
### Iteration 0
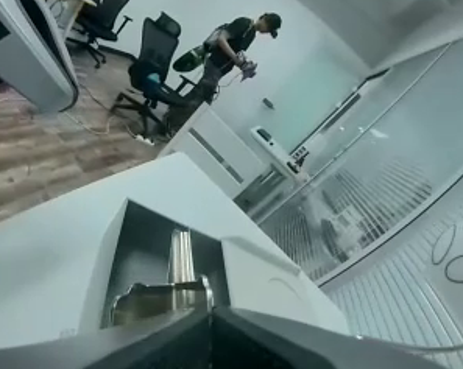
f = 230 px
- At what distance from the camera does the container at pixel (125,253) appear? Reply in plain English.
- In camera coordinates, the container at pixel (125,253) has a depth of 0.7 feet.
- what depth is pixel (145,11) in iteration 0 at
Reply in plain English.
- The depth of pixel (145,11) in iteration 0 is 11.1 feet.
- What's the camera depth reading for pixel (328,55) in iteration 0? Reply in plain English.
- Pixel (328,55) in iteration 0 appears at a camera distance of 10.7 feet.

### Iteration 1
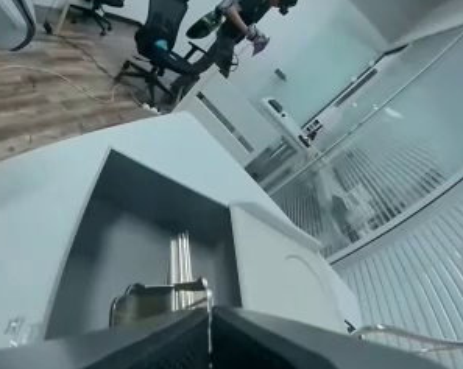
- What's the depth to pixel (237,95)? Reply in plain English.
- The estimated depth of pixel (237,95) from the camera is 2.7 feet.
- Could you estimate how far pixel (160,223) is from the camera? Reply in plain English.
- Pixel (160,223) appears at a camera distance of 0.7 feet.
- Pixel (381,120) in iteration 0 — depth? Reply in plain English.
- Pixel (381,120) in iteration 0 appears at a camera distance of 4.9 feet.
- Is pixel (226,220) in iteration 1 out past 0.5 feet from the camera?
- yes

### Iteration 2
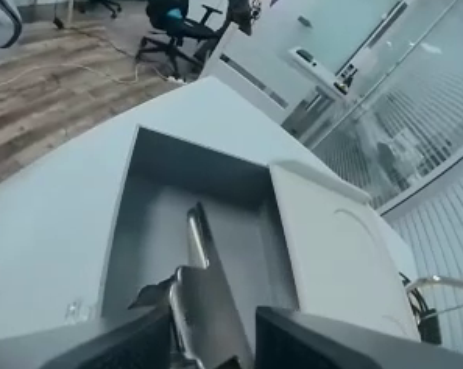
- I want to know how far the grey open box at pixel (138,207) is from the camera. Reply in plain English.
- The range from the camera to the grey open box at pixel (138,207) is 0.6 feet.
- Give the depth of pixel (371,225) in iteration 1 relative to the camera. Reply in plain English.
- The distance between the lens and pixel (371,225) in iteration 1 is 2.3 feet.
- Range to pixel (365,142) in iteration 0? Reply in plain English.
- Measured from the camera, pixel (365,142) in iteration 0 is 4.7 feet away.
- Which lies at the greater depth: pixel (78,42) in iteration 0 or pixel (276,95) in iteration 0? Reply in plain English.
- Between pixel (78,42) in iteration 0 and pixel (276,95) in iteration 0, the object deeper in the scene is pixel (276,95) in iteration 0.
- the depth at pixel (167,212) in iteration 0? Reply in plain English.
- Relative to the camera, pixel (167,212) in iteration 0 sits at a depth of 1.1 feet.
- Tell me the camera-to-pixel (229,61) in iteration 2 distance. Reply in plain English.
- In camera coordinates, pixel (229,61) in iteration 2 has a depth of 2.7 feet.
